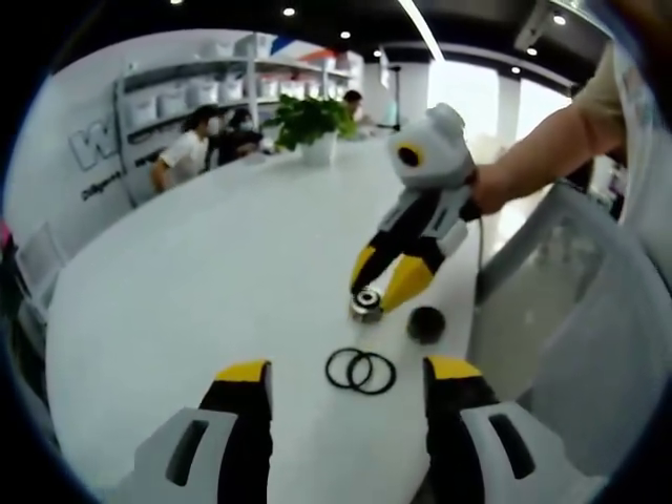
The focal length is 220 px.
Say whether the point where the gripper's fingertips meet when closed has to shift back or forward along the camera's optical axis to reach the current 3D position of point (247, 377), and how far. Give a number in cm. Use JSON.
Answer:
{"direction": "back", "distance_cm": 3.1}

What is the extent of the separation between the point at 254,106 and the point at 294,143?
171.5 cm

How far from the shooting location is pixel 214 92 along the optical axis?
56.46 inches

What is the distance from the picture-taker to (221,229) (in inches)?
16.77

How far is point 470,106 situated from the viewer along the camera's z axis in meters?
3.193

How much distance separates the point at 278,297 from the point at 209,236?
0.837ft

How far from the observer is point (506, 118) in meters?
2.907

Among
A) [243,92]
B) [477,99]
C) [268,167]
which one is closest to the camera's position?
[268,167]

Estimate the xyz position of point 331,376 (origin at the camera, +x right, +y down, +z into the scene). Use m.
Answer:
(-0.011, 0.111, 0.189)

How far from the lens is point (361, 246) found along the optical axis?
0.359m

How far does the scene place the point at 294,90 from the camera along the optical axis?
7.600 ft

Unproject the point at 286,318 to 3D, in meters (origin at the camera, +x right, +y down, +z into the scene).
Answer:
(-0.065, 0.070, 0.245)

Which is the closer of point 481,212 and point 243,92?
point 481,212

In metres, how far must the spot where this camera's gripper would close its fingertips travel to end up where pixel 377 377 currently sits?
0.094

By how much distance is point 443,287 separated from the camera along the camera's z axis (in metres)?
0.278

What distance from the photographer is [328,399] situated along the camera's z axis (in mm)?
170

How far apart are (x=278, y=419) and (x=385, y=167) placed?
31.94 inches

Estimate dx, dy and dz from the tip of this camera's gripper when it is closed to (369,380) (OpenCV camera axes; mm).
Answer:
(21, 56, 69)

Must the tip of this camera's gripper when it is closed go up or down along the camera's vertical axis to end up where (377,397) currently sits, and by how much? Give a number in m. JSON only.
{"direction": "down", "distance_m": 0.066}

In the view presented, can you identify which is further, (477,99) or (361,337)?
(477,99)

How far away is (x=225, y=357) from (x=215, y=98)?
2380 millimetres

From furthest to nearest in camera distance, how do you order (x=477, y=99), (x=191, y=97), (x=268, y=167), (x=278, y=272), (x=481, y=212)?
(x=477, y=99), (x=191, y=97), (x=268, y=167), (x=278, y=272), (x=481, y=212)

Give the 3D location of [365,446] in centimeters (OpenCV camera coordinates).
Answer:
(1.9, 15.4, 13.3)

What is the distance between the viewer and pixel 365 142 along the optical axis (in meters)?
1.354

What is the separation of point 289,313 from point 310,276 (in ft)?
0.222

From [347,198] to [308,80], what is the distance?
336.2 centimetres

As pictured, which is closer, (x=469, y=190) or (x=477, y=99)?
(x=469, y=190)
